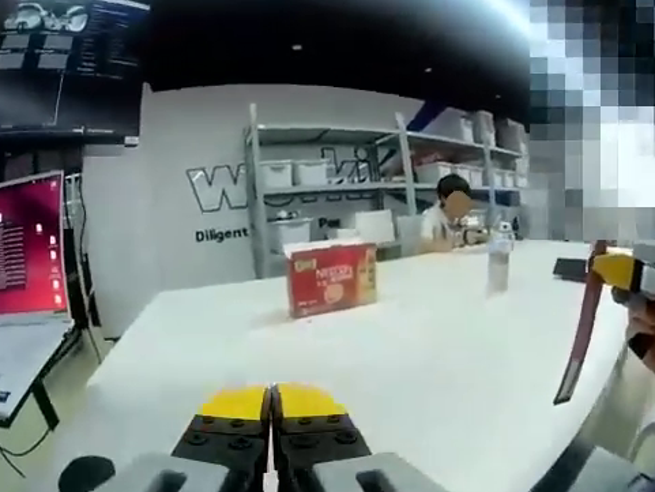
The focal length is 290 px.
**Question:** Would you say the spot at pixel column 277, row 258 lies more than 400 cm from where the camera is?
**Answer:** no

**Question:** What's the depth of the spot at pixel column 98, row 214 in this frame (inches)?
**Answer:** 77.9 in

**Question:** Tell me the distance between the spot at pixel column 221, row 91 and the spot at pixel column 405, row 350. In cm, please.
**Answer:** 301.8 cm

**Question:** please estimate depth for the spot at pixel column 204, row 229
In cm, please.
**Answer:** 261.3 cm

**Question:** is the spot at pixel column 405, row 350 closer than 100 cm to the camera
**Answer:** yes

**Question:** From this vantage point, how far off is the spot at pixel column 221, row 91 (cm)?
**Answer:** 256.9 cm

